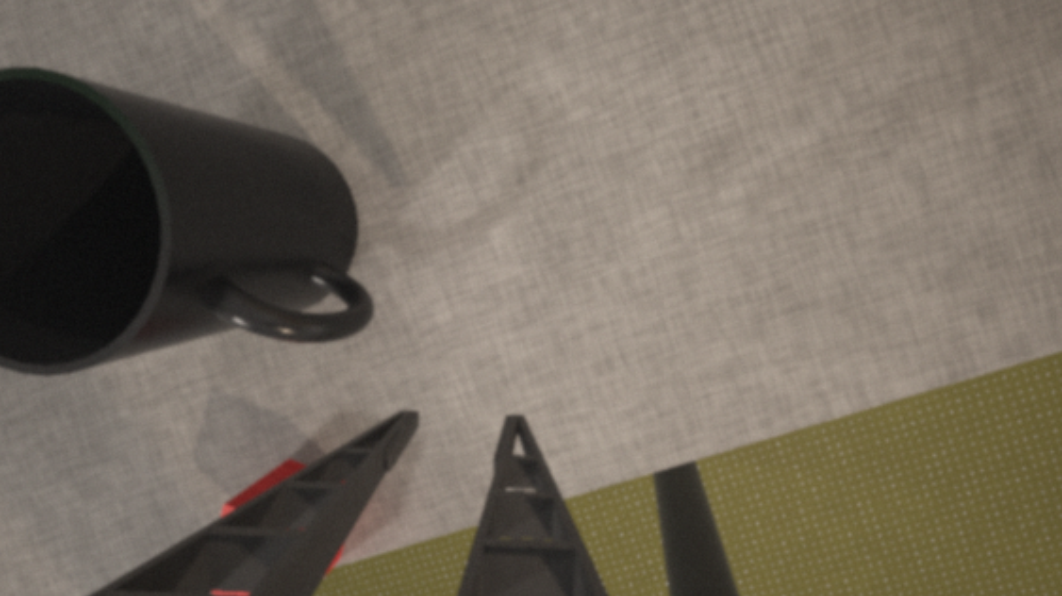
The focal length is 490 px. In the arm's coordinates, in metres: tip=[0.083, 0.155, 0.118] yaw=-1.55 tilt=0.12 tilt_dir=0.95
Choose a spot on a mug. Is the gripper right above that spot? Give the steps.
Mug: at (100, 227)
Spot straight below the gripper: (518, 350)
Error right in the image: about -0.159 m
Error up in the image: about 0.049 m
Image right, in the arm's axes = (cos(yaw), sin(yaw)) = (cos(-1.55), sin(-1.55)) = (0.021, -1.000)
Image up, in the arm's axes = (-sin(yaw), cos(yaw)) = (1.000, 0.021)
Move = error right * image right + error up * image up = -0.159 * (0.021, -1.000) + 0.049 * (1.000, 0.021) = (0.046, 0.160) m
New position = tip + move = (0.083, 0.155) + (0.046, 0.160) = (0.129, 0.315) m
Distance to move = sqrt(0.046^2 + 0.160^2) = 0.166 m
Lined up (within 0.02 m)? 0.166 >= 0.02, so no
